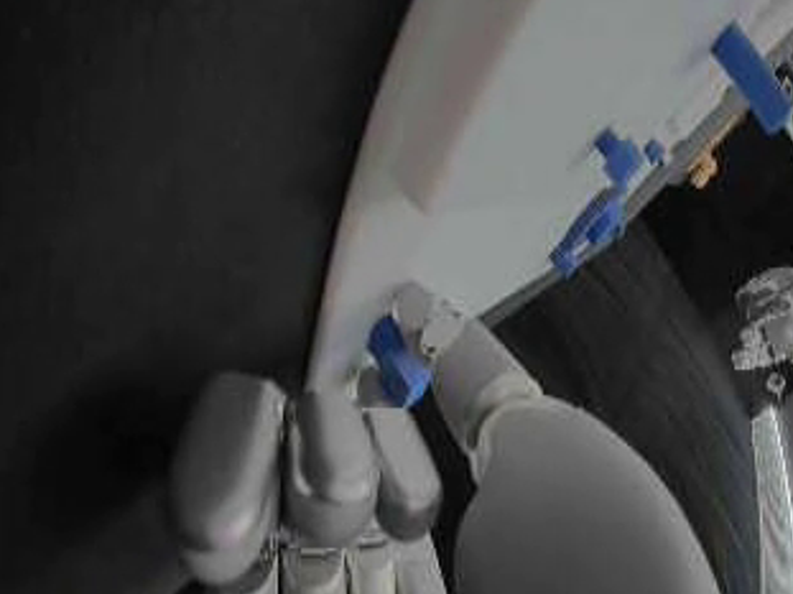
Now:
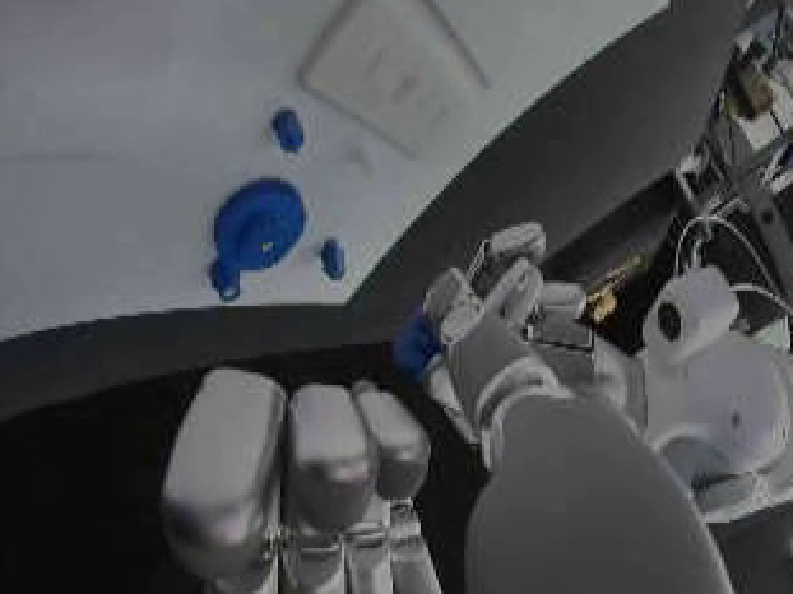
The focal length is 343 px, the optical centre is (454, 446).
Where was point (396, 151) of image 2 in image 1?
[669, 140]
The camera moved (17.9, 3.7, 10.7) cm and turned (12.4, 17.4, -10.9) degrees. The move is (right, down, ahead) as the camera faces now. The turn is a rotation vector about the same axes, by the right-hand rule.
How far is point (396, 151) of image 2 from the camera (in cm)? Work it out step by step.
Match in image 1: (669, 140)
Lens distortion: too large to triangulate
Depth by eye: about 20.0 cm
